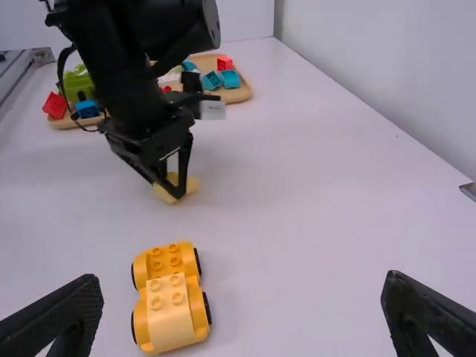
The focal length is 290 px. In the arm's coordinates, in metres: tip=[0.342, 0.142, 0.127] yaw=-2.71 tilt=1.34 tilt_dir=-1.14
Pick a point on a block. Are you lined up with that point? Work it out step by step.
Block: pixel (159, 262)
Spot straight below the gripper: below the image
Offset right in the image: about -0.076 m
Offset up in the image: about 0.109 m
Image right, in the arm's axes = (cos(yaw), sin(yaw)) = (cos(-2.71), sin(-2.71)) = (-0.908, -0.418)
Image up, in the arm's axes = (-sin(yaw), cos(yaw)) = (0.418, -0.908)
Move = offset right * image right + offset up * image up = -0.076 * (-0.908, -0.418) + 0.109 * (0.418, -0.908) = (0.115, -0.067) m
New position = tip + move = (0.342, 0.142) + (0.115, -0.067) = (0.457, 0.075) m
Length of the move = sqrt(0.115^2 + (-0.067)^2) = 0.133 m
Lined up (within 0.02 m)? 0.133 >= 0.02, so no
